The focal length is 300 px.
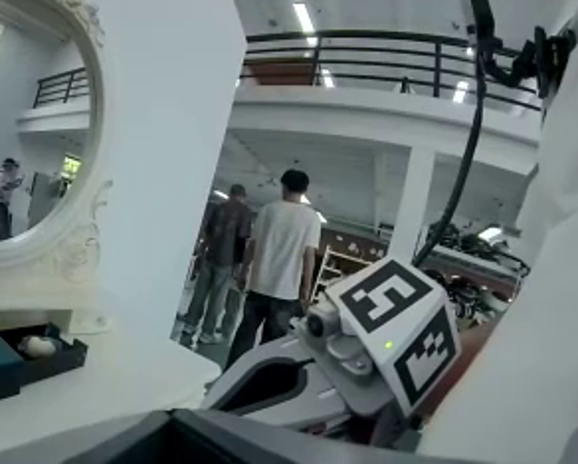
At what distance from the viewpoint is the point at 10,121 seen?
459 millimetres

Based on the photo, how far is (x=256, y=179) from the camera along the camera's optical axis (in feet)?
17.305

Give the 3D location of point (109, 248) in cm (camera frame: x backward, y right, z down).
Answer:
(-79.0, -53.0, 4.2)

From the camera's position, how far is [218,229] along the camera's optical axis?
286.2 cm

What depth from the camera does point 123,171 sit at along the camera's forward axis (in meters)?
0.795

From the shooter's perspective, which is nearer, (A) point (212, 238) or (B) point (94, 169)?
(B) point (94, 169)

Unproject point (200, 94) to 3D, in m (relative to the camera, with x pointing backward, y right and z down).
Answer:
(-1.114, -0.308, -0.550)

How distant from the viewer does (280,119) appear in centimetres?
323.3

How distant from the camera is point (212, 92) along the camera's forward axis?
1.192 metres

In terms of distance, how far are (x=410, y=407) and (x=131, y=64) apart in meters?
0.958

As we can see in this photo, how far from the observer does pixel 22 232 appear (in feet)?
1.715

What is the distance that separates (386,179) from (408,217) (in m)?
1.647

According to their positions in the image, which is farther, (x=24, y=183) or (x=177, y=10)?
(x=177, y=10)

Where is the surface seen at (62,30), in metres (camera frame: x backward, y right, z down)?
(-0.524, -0.485, -0.526)

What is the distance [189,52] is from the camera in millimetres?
988

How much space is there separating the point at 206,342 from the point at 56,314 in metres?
2.711

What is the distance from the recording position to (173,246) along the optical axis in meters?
1.148

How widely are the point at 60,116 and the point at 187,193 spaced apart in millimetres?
617

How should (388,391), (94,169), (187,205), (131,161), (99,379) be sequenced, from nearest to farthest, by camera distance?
(388,391) → (99,379) → (94,169) → (131,161) → (187,205)

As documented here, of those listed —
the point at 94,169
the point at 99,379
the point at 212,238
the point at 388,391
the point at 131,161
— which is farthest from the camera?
the point at 212,238

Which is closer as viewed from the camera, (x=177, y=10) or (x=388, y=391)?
(x=388, y=391)

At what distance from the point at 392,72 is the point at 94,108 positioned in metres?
3.519

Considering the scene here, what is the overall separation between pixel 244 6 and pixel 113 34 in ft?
16.737
